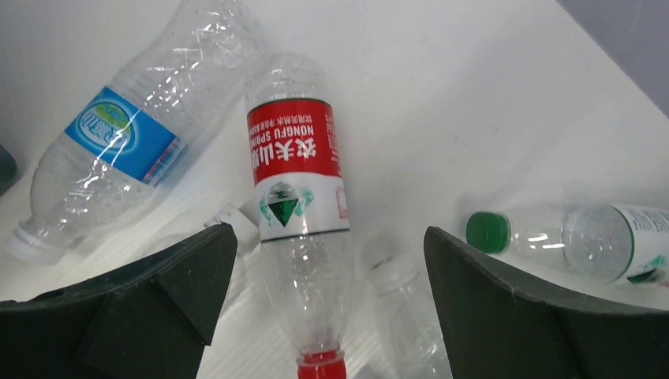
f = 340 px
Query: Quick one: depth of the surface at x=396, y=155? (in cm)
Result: Around 29 centimeters.
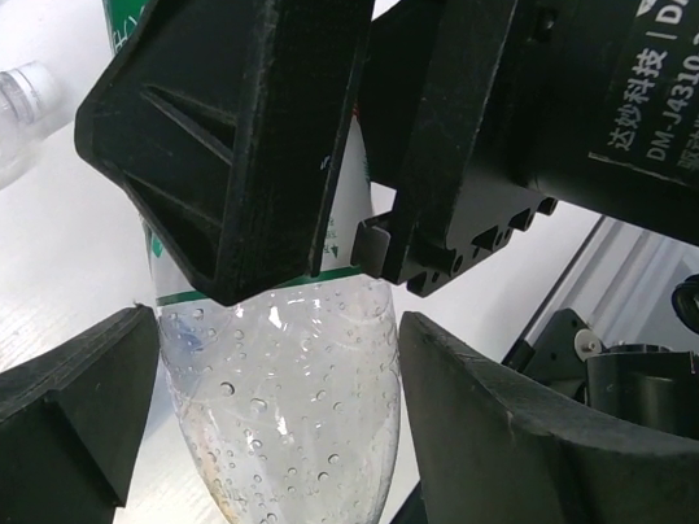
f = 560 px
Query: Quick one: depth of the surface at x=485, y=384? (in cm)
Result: Around 9 centimeters.
